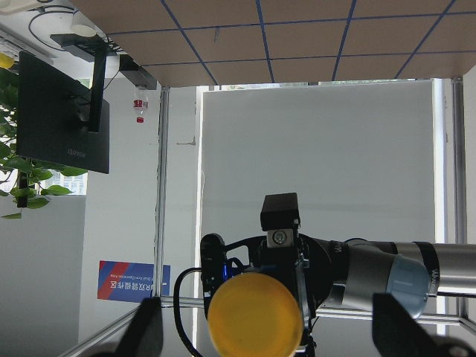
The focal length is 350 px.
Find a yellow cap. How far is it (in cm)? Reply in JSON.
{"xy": [255, 320], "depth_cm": 12.5}
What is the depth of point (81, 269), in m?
2.68
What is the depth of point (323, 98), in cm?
254.1
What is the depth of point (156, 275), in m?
1.37
